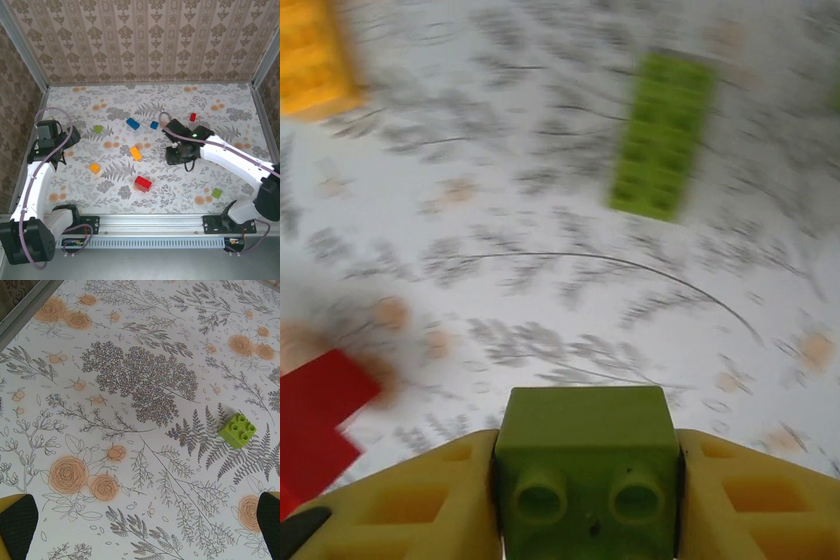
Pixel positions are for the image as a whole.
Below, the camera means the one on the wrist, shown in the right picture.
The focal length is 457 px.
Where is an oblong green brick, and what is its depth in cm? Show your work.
Position in the image: (662, 134)
Opposite edges: (642, 214), (682, 56)
Apparent size = √((682 - 642)² + (214 - 56)²) = 163 px
Actual size ≈ 6.7 cm
Distance from the camera = focal length · actual size / apparent size = 457 · 6.7 / 163 = 18.8 cm
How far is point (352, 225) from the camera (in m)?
0.22
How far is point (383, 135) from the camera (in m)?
0.21
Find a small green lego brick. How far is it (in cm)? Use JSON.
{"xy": [583, 439], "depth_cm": 7.9}
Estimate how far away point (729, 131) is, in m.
0.19
